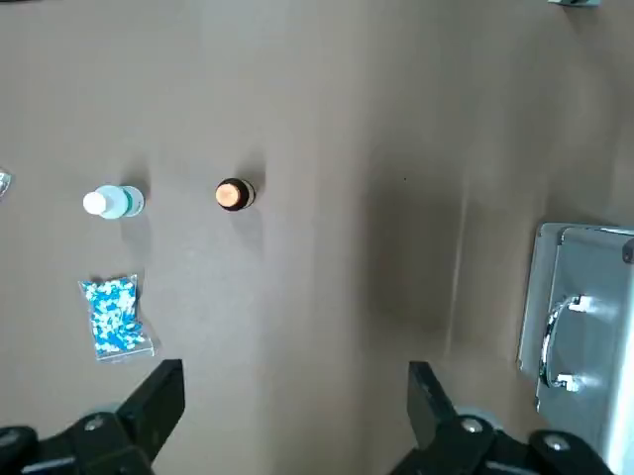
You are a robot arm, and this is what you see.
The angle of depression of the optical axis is 84 degrees.
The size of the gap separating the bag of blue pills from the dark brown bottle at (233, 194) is 200 mm.
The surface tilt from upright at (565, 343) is 86 degrees.
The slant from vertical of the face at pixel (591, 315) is 10 degrees.
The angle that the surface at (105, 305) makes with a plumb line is 83 degrees.
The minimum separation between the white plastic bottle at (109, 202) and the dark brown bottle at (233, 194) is 136 mm.
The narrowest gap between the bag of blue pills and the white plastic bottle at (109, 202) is 99 mm.
